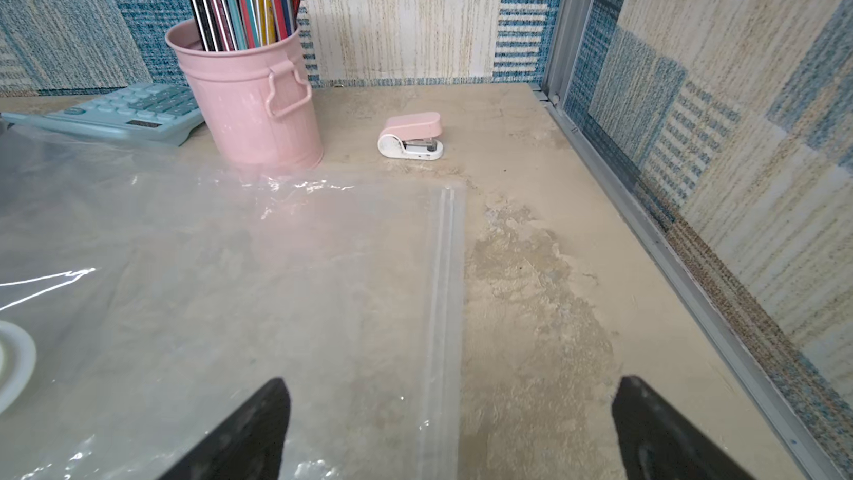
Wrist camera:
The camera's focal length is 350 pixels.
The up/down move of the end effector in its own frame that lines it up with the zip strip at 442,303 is 80 millimetres down.
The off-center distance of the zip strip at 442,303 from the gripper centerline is 8 millimetres left.
